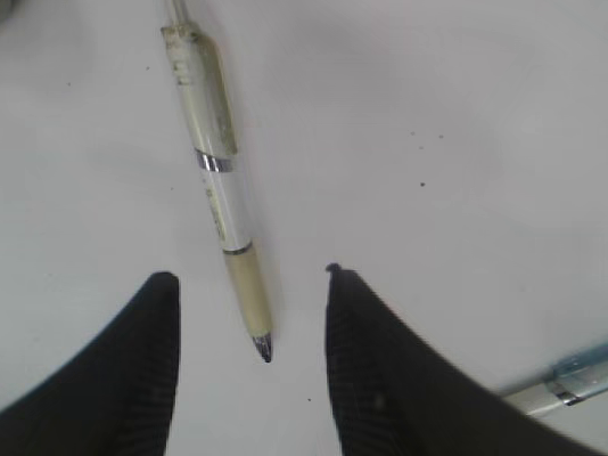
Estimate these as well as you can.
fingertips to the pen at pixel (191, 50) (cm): 10
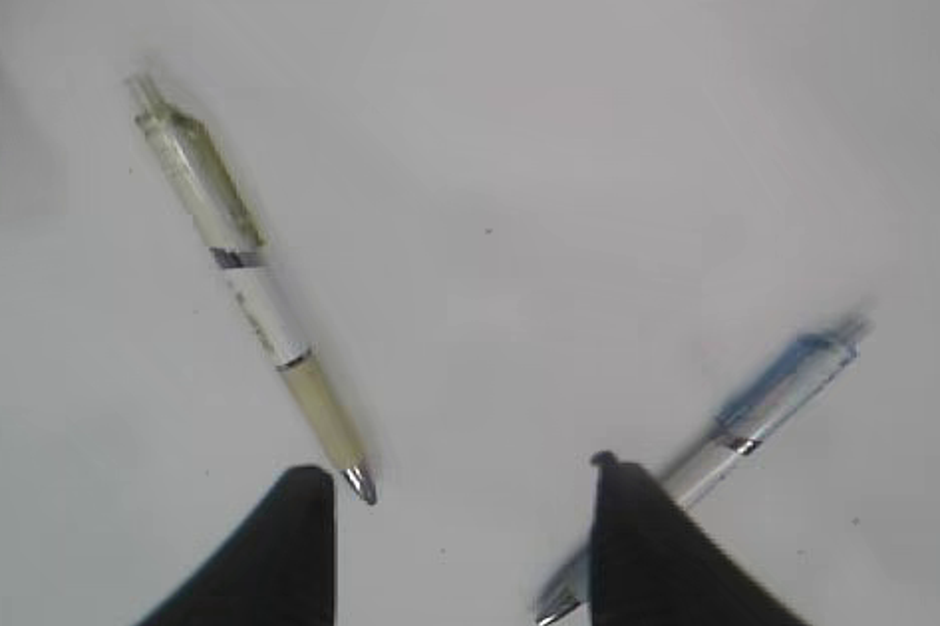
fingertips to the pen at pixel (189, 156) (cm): 19
